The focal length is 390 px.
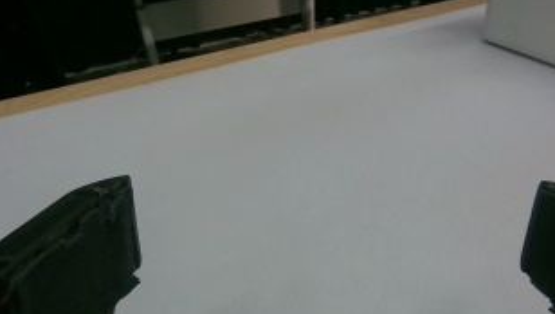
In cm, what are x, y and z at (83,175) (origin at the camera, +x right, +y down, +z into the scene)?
(-14.1, 1.4, 29.0)

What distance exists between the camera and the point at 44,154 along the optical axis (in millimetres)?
318

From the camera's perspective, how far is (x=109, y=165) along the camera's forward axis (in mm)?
300

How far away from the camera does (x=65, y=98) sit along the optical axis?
43.7 centimetres

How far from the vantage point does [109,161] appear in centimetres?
30.4

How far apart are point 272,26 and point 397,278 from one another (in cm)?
226.8

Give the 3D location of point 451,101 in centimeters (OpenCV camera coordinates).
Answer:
(15.5, -4.9, 34.6)

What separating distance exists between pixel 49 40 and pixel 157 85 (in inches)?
47.41

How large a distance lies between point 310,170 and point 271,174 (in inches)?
1.11

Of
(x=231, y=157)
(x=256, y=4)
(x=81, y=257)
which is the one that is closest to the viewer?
(x=81, y=257)

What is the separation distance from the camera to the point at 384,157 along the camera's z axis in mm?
284

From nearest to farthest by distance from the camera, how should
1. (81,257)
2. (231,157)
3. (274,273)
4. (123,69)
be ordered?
(81,257) → (274,273) → (231,157) → (123,69)

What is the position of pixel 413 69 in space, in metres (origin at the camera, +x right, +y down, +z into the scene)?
(0.142, -0.091, 0.407)

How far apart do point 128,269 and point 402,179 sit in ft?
0.70

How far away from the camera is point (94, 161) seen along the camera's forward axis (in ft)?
1.00

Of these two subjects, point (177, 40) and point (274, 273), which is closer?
point (274, 273)

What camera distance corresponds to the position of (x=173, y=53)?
216.9 cm

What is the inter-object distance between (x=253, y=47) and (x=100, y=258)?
1.592ft

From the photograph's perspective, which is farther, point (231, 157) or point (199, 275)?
point (231, 157)

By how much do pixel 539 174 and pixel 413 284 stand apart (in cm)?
13.7

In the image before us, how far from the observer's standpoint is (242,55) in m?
0.51

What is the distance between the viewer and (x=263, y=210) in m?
0.25

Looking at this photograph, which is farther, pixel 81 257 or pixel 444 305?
pixel 444 305
